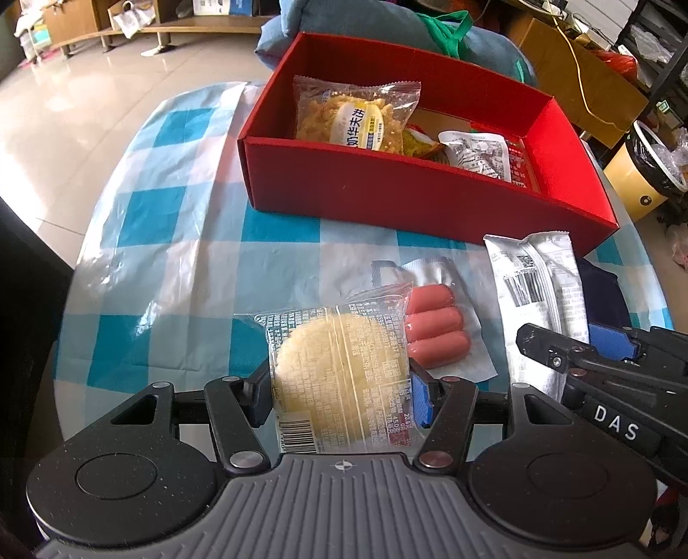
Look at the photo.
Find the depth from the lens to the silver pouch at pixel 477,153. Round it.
25 centimetres
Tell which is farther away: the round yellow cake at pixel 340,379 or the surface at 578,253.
the surface at 578,253
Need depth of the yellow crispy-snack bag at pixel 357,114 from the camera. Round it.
21 centimetres
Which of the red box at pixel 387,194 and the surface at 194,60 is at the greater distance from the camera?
the surface at 194,60
